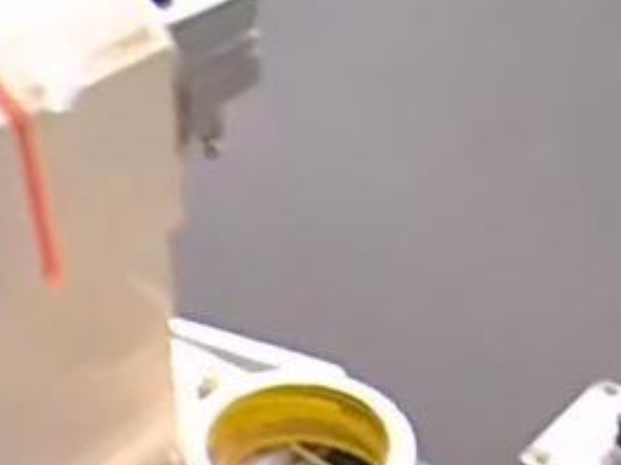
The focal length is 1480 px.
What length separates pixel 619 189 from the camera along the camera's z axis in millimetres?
1322

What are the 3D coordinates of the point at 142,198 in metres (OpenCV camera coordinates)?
(-0.068, -0.014, 0.618)

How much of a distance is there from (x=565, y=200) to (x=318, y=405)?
0.817m

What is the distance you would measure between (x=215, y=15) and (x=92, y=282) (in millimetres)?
129

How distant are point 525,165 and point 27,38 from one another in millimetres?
973

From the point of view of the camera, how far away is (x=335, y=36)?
5.180 ft

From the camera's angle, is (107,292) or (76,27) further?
(107,292)

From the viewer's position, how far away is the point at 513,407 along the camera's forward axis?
1.597 metres

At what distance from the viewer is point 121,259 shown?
63.1 cm

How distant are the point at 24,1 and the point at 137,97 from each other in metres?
0.058

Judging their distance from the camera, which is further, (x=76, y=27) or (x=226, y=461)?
(x=226, y=461)

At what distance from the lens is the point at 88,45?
55.3 cm

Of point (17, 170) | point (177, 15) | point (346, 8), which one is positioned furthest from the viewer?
point (346, 8)

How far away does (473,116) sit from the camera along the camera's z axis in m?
1.479

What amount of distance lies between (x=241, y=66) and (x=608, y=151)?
0.690 meters

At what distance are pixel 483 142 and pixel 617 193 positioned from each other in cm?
19.8

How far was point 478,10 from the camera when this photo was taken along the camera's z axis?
134.8 cm

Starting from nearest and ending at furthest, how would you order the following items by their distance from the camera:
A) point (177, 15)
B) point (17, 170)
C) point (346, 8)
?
1. point (17, 170)
2. point (177, 15)
3. point (346, 8)

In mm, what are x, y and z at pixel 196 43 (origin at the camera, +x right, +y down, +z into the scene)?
(-50, -83, 666)

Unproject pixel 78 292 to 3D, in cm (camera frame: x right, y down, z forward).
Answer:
(-9.7, 2.6, 63.9)

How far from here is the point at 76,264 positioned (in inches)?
25.02

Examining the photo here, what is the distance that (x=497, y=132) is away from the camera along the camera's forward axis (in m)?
1.456

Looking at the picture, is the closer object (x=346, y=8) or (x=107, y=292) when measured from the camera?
(x=107, y=292)
